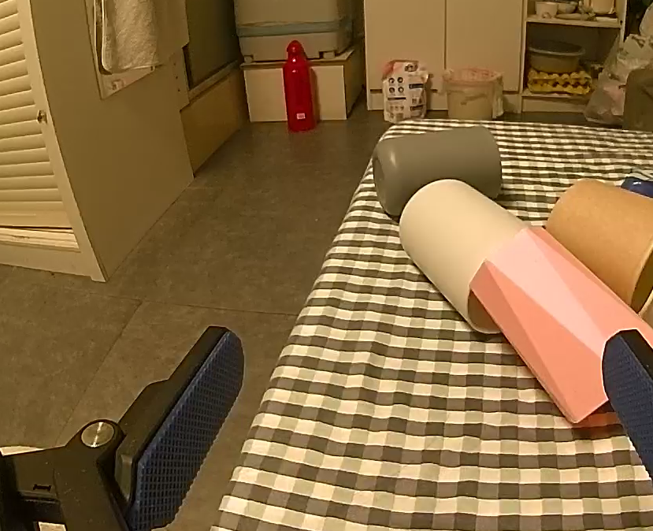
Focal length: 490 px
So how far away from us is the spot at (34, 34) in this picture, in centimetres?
89.2 cm.
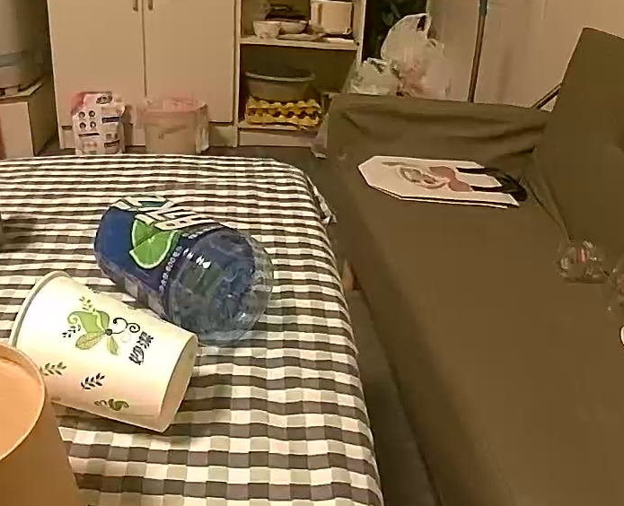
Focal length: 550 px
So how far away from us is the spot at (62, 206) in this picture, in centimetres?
49.6 cm.
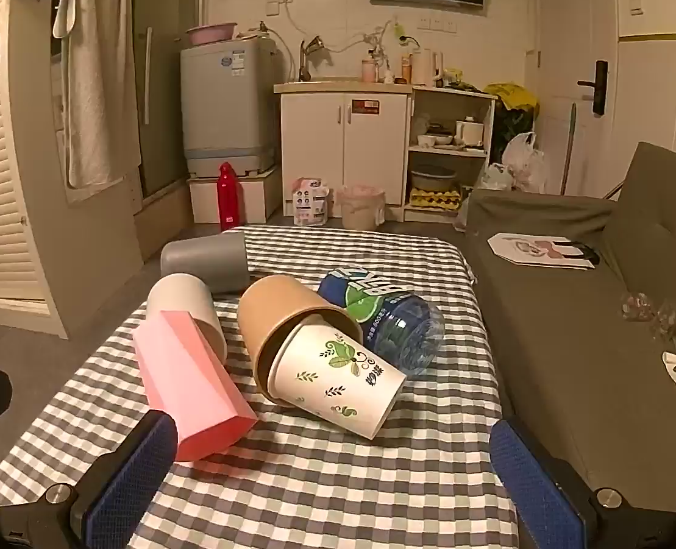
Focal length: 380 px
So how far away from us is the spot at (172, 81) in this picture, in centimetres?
180.1 cm.
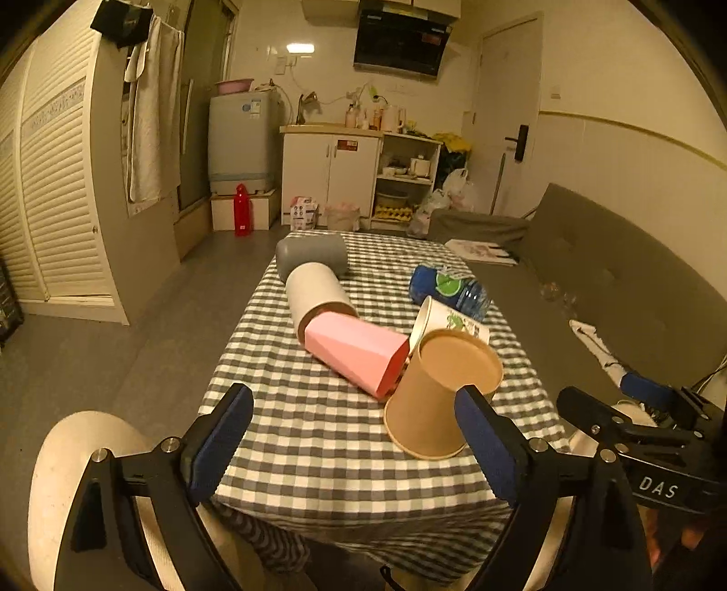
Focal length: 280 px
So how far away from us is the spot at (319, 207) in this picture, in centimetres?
207.7 cm.
